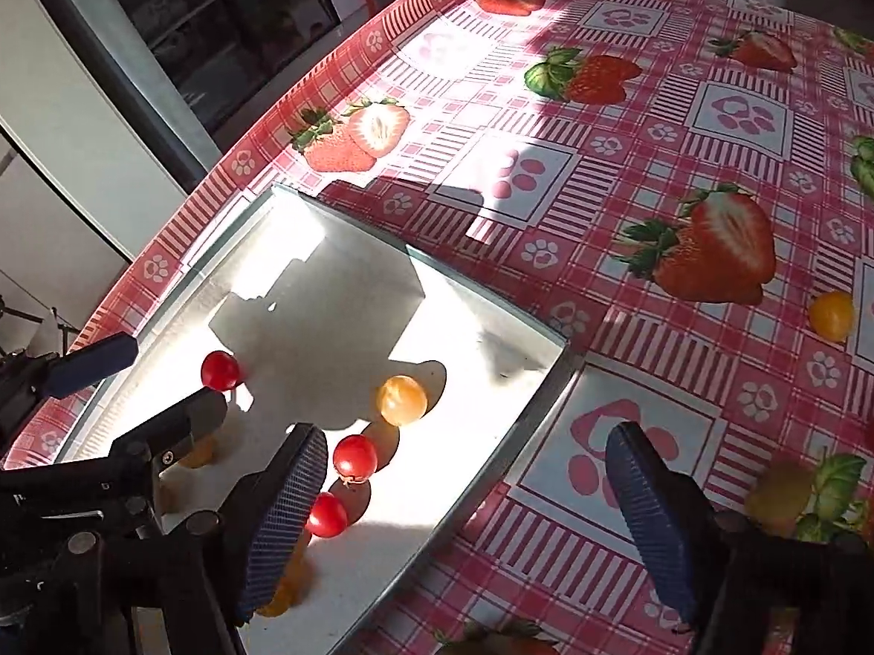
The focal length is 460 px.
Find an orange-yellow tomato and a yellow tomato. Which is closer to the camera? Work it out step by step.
Orange-yellow tomato: at (400, 396), depth ≈ 18.3 cm
Yellow tomato: at (829, 315), depth ≈ 15.7 cm
Comparison: 15.7 < 18.3
Closer to the camera: yellow tomato
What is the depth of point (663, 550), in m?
0.074
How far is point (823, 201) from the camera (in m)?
0.203
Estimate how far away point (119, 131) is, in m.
0.915
